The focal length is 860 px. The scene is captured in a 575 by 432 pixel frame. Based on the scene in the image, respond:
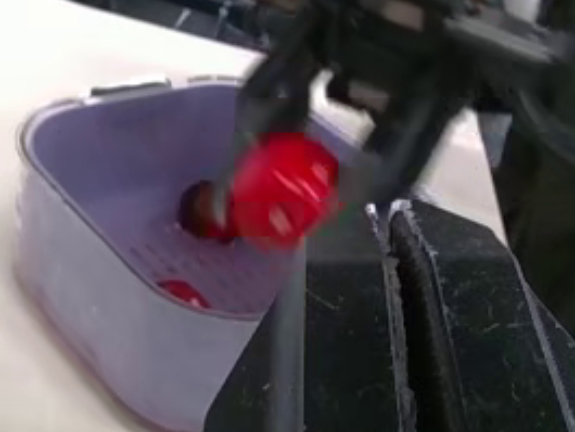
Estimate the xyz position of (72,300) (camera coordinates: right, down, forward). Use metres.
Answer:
(-0.081, 0.032, 0.324)

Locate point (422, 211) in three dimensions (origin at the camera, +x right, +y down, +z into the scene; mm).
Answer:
(13, 0, 85)

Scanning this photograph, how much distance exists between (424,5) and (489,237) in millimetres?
163

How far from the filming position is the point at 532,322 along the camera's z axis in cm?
6.9

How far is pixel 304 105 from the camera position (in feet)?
0.861

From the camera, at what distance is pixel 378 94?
0.248m

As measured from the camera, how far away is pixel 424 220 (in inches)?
3.24

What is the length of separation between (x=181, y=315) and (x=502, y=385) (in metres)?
0.220

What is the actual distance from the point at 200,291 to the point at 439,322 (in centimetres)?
31.2

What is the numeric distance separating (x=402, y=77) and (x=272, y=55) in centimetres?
4.1

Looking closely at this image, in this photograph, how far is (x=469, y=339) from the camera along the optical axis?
0.067m

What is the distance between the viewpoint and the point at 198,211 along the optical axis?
1.300 feet

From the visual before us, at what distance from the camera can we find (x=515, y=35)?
223 millimetres

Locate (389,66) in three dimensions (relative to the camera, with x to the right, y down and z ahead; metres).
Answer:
(0.029, -0.043, 0.242)

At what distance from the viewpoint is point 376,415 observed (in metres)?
0.062

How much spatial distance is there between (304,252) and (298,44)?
0.181 meters

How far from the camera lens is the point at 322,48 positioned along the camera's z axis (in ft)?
0.827
